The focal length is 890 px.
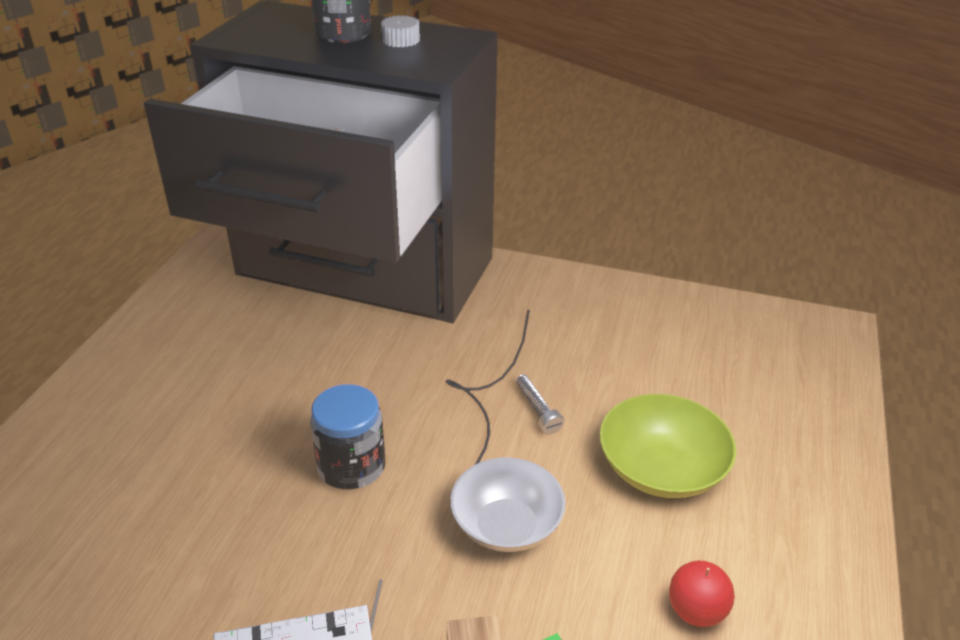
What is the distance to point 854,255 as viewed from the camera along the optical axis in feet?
8.501

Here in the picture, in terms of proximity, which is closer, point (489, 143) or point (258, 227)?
point (258, 227)

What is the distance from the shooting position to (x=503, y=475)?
99.3 cm

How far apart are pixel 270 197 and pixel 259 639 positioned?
0.467m

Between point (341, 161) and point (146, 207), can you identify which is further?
point (146, 207)

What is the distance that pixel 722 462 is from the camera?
1.007 metres

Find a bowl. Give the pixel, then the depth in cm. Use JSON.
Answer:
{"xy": [507, 504], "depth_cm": 98.4}

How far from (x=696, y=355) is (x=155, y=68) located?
2636 millimetres

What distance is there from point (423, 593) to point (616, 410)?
0.313 m

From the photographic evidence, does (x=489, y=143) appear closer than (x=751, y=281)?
Yes

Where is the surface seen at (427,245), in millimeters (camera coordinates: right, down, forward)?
(-68, -97, 1157)

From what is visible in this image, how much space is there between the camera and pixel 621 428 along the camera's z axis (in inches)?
41.48

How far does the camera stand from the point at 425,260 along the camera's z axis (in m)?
1.173

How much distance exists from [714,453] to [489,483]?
0.864 ft

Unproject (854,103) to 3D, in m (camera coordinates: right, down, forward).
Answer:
(1.240, -0.717, 2.955)

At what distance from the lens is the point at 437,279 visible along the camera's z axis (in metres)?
1.194

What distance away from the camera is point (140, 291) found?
129.0 centimetres

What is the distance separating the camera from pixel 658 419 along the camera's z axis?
1.069 meters
